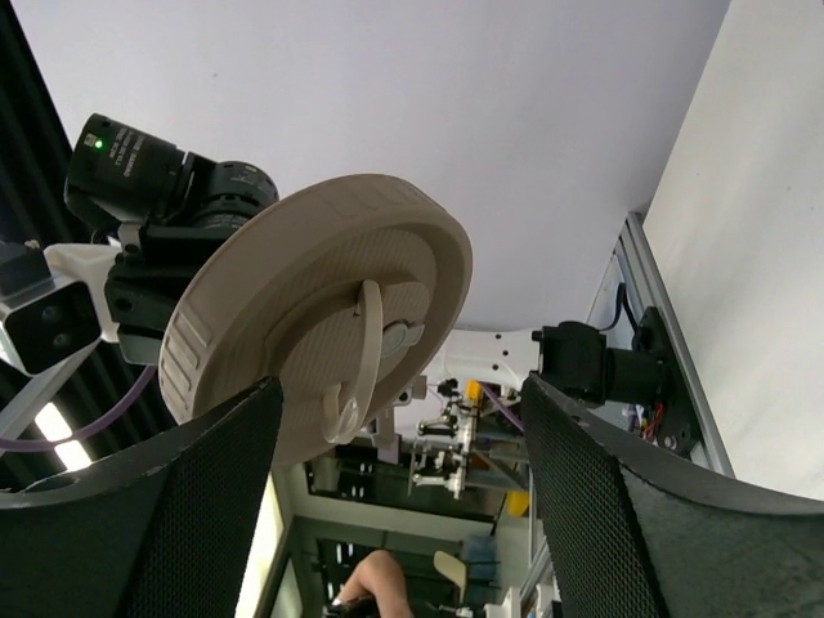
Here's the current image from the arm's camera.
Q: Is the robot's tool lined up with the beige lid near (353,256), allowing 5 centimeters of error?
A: Yes.
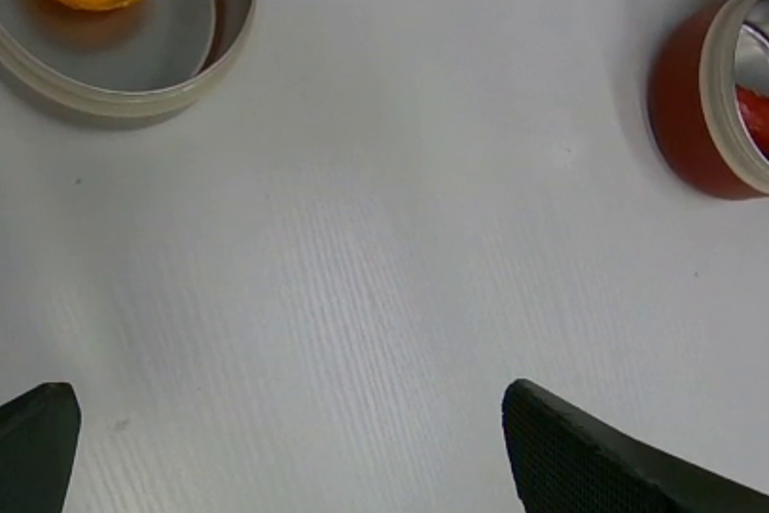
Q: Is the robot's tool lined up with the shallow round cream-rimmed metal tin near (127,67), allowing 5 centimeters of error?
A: No.
